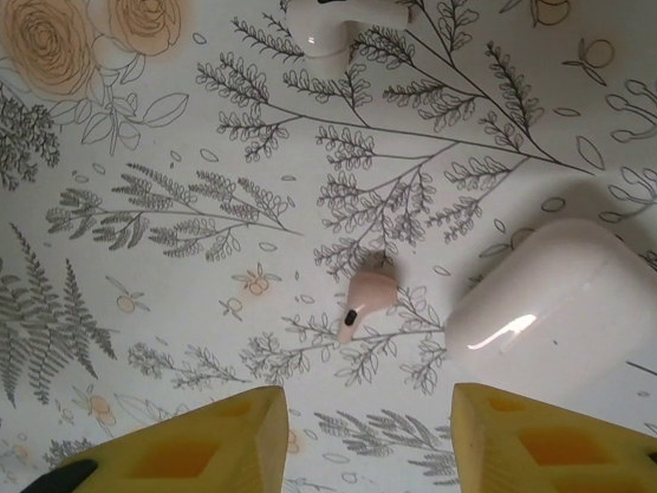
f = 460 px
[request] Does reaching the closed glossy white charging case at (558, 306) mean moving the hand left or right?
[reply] right
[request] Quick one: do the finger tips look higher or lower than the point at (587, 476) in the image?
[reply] higher
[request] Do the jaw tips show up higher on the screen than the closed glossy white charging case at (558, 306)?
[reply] no
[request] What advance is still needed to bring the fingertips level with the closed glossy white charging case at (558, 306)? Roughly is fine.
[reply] 3 cm
